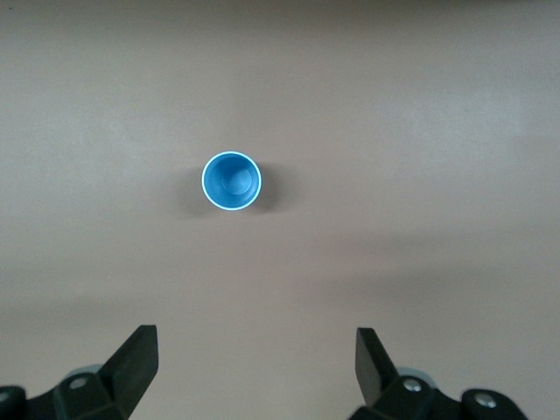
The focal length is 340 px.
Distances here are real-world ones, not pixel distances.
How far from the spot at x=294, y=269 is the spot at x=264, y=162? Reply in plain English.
Around 186 millimetres, point to point.
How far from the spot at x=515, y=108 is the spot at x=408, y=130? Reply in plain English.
Around 188 millimetres, point to point.
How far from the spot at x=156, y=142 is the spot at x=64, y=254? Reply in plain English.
Around 241 millimetres, point to point.
